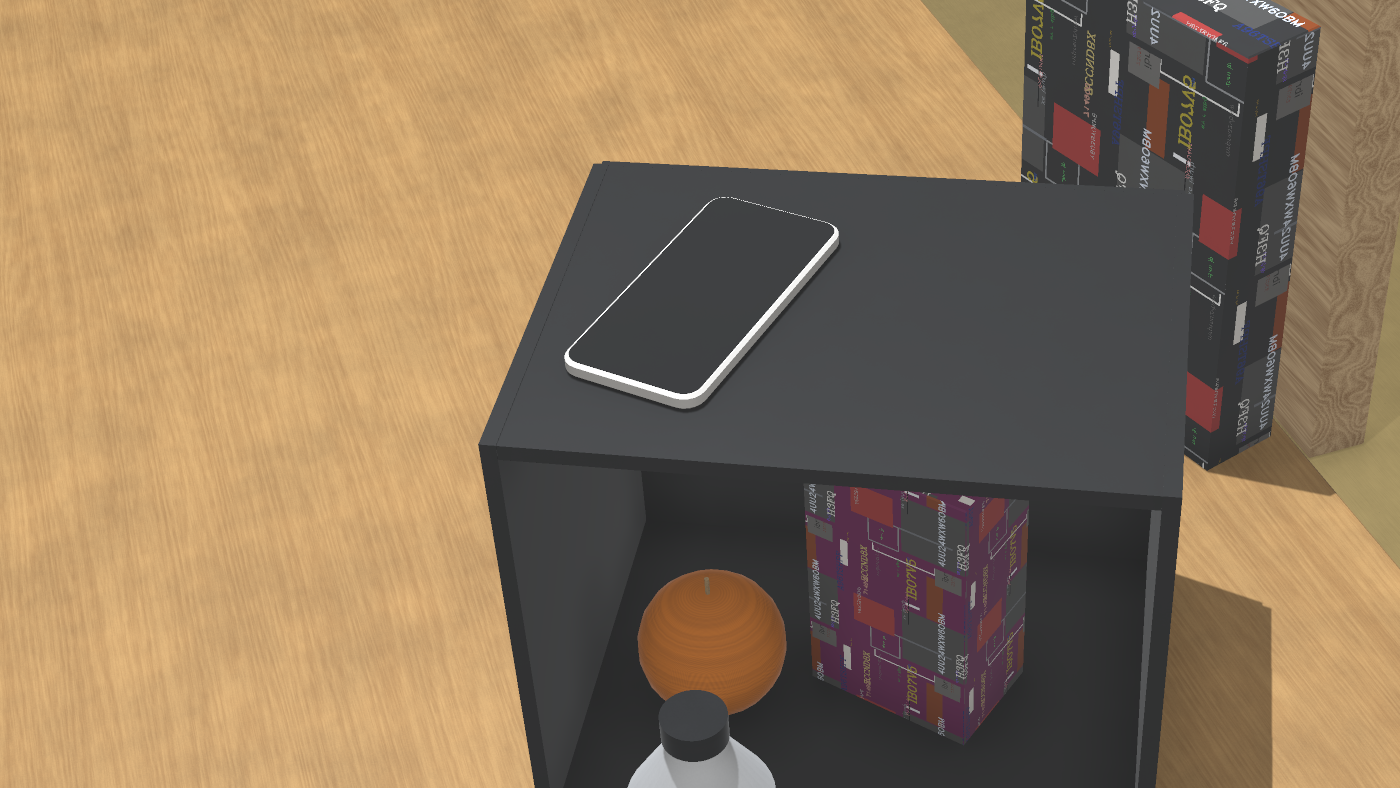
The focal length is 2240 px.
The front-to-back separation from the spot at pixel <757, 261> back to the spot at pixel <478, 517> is 26 cm.
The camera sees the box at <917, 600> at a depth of 111 cm.
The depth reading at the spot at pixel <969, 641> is 111 cm.
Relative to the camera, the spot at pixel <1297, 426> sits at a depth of 276 cm.
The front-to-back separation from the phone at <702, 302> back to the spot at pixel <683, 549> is 24 cm.
